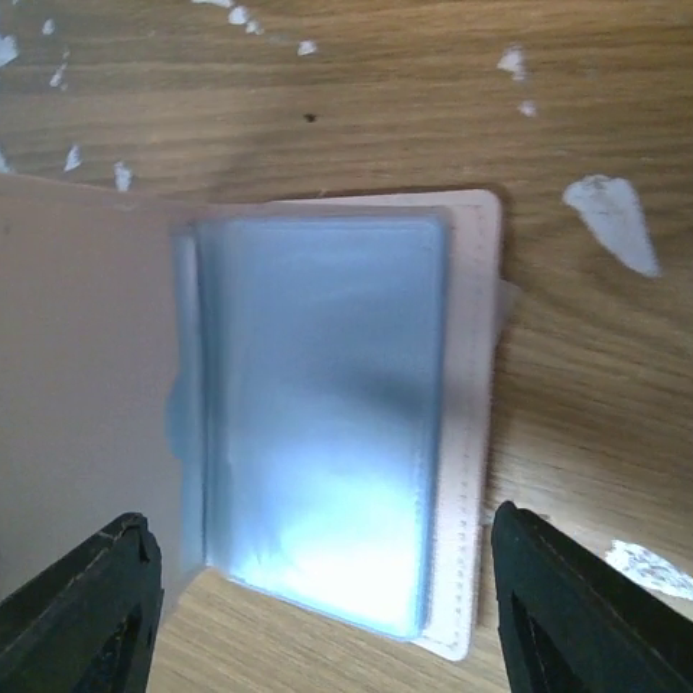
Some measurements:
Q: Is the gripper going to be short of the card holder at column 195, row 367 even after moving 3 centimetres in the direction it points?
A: yes
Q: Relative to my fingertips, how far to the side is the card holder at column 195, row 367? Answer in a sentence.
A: To line the gripper up with the card holder at column 195, row 367, it needs to move 3.4 centimetres to the left.
